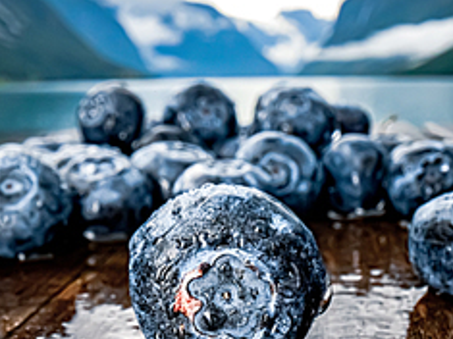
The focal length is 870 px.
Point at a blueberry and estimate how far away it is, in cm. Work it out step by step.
Position in the image: (226, 280)
Edge pixels: (130, 268), (328, 293)
Span in pixels = √((328 - 130)² + (293 - 268)²) = 200 px
True span ≈ 1.6 cm
Distance from the camera = focal length · true span / span in pixels = 870 · 1.6 / 200 = 7.0 cm
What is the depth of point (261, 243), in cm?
7.0
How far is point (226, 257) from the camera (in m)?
0.069
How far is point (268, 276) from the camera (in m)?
0.069
